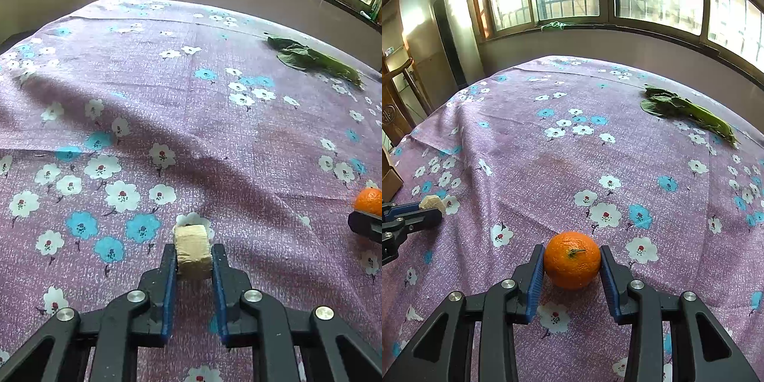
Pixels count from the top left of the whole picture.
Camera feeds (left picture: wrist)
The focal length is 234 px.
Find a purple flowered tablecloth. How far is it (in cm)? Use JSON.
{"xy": [195, 116], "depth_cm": 20.2}
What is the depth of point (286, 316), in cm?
6.6
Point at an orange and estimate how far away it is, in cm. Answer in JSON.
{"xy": [373, 203], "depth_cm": 14.0}
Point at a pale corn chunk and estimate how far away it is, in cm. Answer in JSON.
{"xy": [191, 251], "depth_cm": 10.9}
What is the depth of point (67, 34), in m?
0.282
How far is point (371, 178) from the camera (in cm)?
20.1
